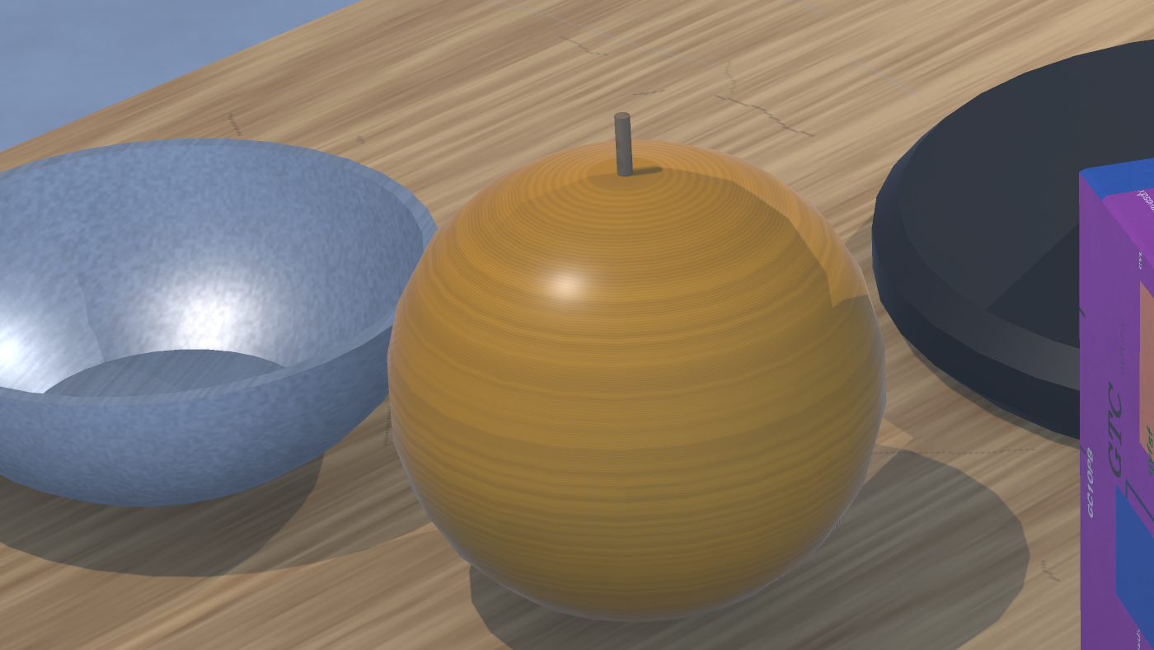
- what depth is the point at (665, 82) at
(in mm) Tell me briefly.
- About 956 millimeters.
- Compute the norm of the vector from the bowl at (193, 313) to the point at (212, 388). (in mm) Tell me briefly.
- Approximately 84 millimeters.
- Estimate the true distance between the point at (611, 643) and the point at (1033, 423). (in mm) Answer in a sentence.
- The distance is about 100 millimeters.
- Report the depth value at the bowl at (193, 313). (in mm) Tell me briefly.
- Roughly 860 millimeters from the viewpoint.
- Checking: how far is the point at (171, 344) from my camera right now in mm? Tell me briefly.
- Depth: 857 millimeters.
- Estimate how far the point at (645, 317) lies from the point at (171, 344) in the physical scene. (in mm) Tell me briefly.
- About 153 millimeters, straight-line.
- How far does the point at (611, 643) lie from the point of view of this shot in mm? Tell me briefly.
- Looks like 768 millimeters.
